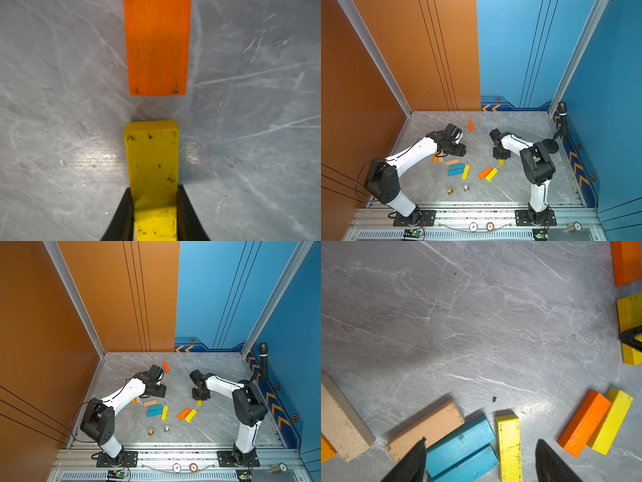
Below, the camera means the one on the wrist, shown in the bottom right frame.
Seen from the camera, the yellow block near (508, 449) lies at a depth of one hundred ninety-four millimetres.
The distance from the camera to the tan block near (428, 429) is one hundred seventy-three millimetres.
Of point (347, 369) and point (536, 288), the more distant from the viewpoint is point (536, 288).
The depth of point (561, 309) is two hundred three millimetres.
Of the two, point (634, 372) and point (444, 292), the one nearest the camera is point (444, 292).
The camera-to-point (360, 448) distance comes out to one hundred sixty-three millimetres.
